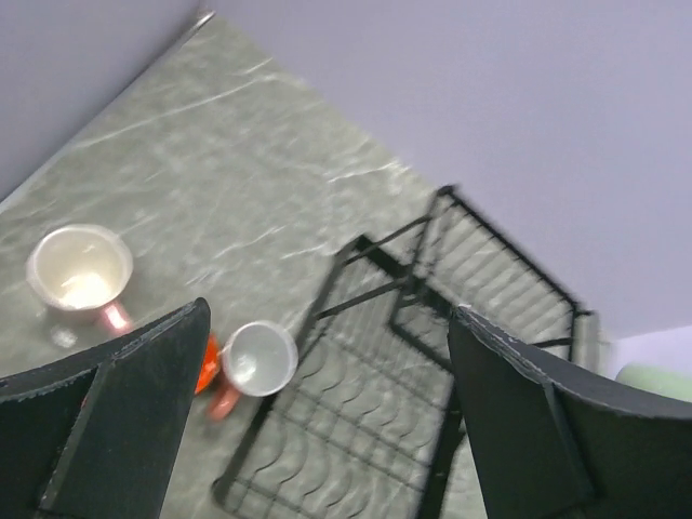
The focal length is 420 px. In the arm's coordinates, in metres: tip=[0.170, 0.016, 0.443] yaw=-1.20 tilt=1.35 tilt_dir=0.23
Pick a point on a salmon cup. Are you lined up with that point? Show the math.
Salmon cup: at (258, 358)
Going straight down, the gripper lands at: (142, 406)
Error right in the picture ≈ 0.114 m
Error up in the picture ≈ 0.061 m
Picture right, in the arm's axes = (cos(yaw), sin(yaw)) = (cos(-1.20), sin(-1.20)) = (0.362, -0.932)
Picture up, in the arm's axes = (-sin(yaw), cos(yaw)) = (0.932, 0.362)
Move = error right × picture right + error up × picture up = 0.114 × (0.362, -0.932) + 0.061 × (0.932, 0.362) = (0.098, -0.084) m
Target = tip + move = (0.170, 0.016) + (0.098, -0.084) = (0.268, -0.068) m
Length of the move = √(0.098² + (-0.084)²) = 0.129 m
Lined up (within 0.02 m)? 0.129 ≥ 0.02, so no
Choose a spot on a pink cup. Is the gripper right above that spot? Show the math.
Pink cup: at (79, 267)
Going straight down, the gripper lands at: (142, 406)
Error right in the picture ≈ -0.095 m
Error up in the picture ≈ 0.118 m
Picture right, in the arm's axes = (cos(yaw), sin(yaw)) = (cos(-1.20), sin(-1.20)) = (0.362, -0.932)
Picture up, in the arm's axes = (-sin(yaw), cos(yaw)) = (0.932, 0.362)
Move = error right × picture right + error up × picture up = -0.095 × (0.362, -0.932) + 0.118 × (0.932, 0.362) = (0.076, 0.131) m
Target = tip + move = (0.170, 0.016) + (0.076, 0.131) = (0.246, 0.147) m
Length of the move = √(0.076² + 0.131²) = 0.151 m
Lined up (within 0.02 m)? 0.151 ≥ 0.02, so no
